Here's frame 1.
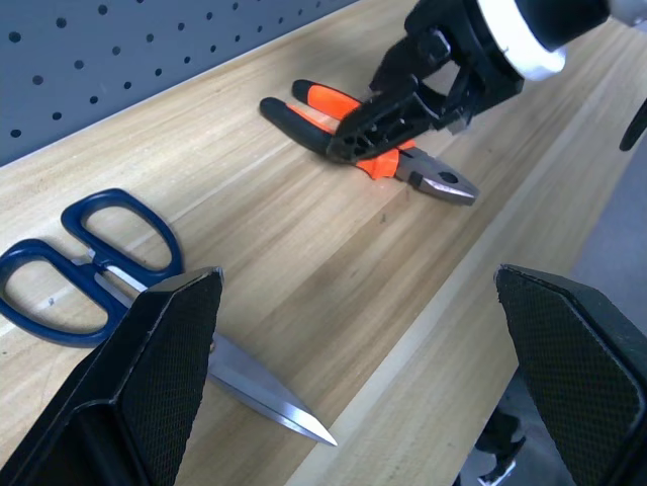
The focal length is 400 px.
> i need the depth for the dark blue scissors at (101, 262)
19.9 cm
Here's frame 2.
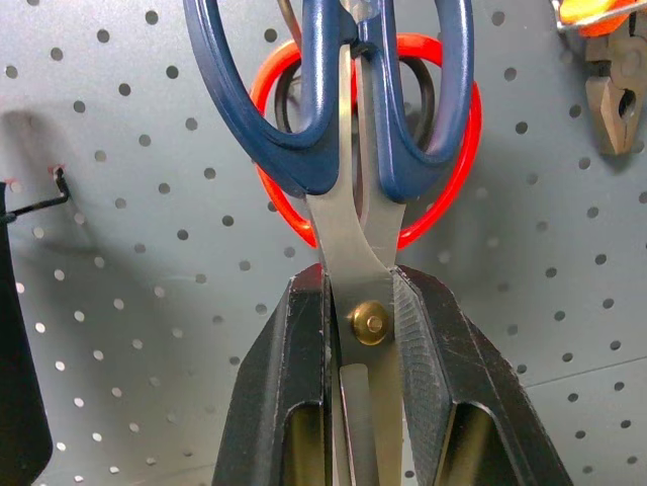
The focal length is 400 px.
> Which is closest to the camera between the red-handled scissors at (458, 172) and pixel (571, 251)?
the red-handled scissors at (458, 172)
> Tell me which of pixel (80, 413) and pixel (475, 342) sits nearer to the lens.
pixel (475, 342)
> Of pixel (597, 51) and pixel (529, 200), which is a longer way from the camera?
pixel (529, 200)
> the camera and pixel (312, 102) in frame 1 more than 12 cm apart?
yep
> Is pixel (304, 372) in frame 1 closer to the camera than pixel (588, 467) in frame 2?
yep
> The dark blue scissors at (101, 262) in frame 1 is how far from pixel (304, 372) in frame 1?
11.5 cm
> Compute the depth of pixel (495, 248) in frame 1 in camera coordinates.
24.2 cm
